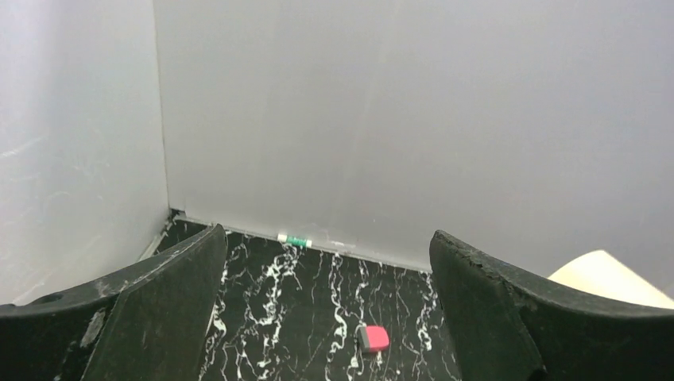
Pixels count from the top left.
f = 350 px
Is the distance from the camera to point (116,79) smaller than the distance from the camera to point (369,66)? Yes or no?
yes

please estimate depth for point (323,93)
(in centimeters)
62.2 cm

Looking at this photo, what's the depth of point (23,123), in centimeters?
36.6 cm

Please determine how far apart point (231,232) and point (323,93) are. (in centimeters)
37.8 cm

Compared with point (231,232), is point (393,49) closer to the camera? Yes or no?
yes

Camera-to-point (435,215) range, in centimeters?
75.7 cm

